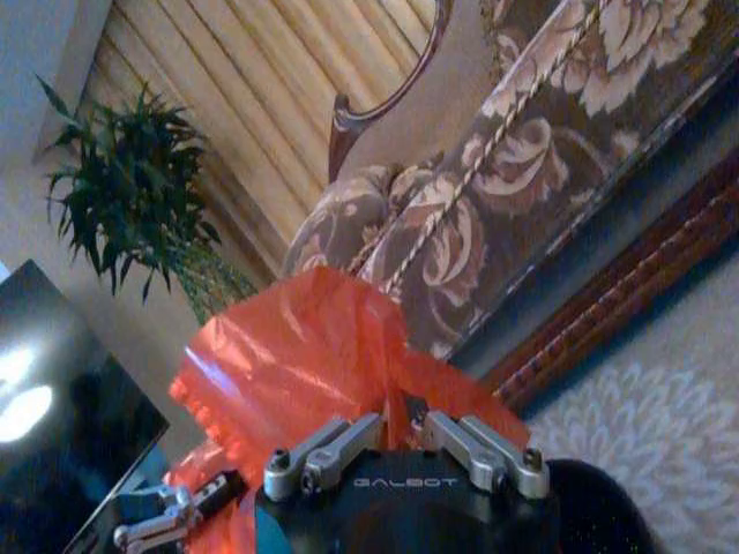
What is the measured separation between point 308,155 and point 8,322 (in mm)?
1645

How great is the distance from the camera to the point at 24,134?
2.298 meters

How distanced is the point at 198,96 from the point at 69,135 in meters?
0.817

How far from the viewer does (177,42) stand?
90.24 inches

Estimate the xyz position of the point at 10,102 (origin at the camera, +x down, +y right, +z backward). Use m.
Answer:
(-0.793, -2.103, -2.166)

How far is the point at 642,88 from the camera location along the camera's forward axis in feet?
1.750

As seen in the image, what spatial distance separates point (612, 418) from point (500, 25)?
2.924 ft

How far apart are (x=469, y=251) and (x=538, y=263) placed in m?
0.115

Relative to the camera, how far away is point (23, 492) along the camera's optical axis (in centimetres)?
170.8

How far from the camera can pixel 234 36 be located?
2.206m

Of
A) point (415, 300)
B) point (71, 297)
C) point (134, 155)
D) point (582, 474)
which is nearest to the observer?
point (582, 474)

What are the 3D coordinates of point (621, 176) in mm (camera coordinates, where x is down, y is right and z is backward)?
(-124, 376, -566)

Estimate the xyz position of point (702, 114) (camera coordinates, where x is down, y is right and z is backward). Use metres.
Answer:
(-0.204, 0.527, -0.599)

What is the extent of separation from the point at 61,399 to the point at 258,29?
1.801 m

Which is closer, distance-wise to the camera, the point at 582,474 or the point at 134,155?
the point at 582,474

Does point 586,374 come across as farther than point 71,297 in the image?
No

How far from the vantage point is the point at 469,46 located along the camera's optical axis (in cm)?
138.1

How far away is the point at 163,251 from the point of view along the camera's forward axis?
1869 millimetres

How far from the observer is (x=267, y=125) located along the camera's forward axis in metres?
2.315

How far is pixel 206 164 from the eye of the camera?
7.997 feet

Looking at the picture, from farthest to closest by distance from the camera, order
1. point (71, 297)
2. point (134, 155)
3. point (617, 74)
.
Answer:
point (71, 297)
point (134, 155)
point (617, 74)

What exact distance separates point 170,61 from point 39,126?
2.926 feet

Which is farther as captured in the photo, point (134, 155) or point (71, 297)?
point (71, 297)
